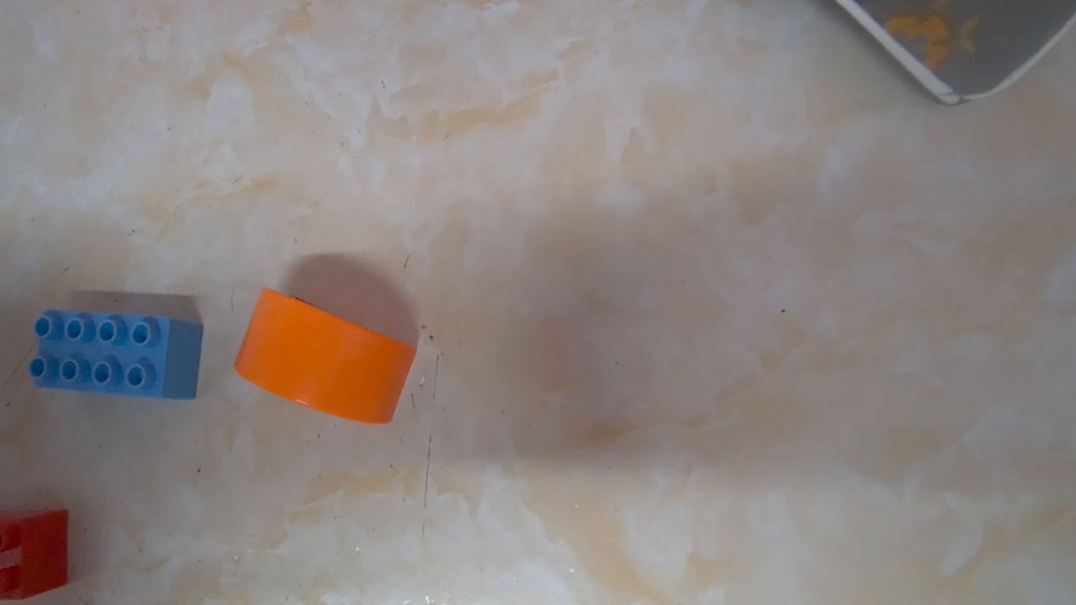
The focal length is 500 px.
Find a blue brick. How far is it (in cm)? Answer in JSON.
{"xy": [106, 353], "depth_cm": 21.2}
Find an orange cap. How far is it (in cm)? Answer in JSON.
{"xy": [308, 356], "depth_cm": 17.9}
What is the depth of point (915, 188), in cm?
18.3
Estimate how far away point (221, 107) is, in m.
0.233
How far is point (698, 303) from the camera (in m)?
0.193
